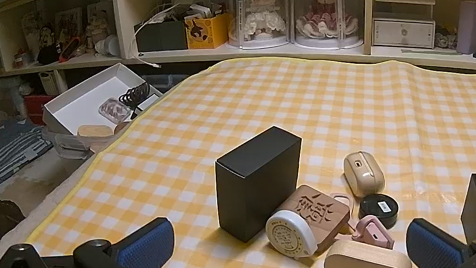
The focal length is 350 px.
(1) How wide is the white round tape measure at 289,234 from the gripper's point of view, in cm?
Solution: 5.8cm.
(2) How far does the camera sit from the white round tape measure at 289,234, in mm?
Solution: 358mm.
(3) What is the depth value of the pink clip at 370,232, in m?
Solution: 0.361m.
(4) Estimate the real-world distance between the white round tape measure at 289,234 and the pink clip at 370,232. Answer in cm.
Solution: 8.7cm.
